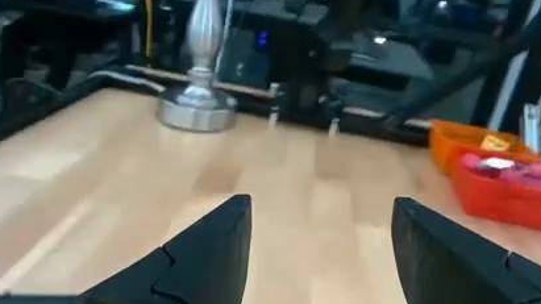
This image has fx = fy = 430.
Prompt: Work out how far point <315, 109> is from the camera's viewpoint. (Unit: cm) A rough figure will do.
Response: 76 centimetres

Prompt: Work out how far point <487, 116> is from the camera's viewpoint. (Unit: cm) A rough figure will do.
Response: 82 centimetres

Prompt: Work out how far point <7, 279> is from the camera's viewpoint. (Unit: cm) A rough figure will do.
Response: 32 centimetres

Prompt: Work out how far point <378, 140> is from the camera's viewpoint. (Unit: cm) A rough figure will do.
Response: 76 centimetres

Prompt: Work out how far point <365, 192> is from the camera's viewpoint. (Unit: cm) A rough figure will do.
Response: 56 centimetres

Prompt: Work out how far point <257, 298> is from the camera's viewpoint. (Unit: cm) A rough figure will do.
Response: 35 centimetres

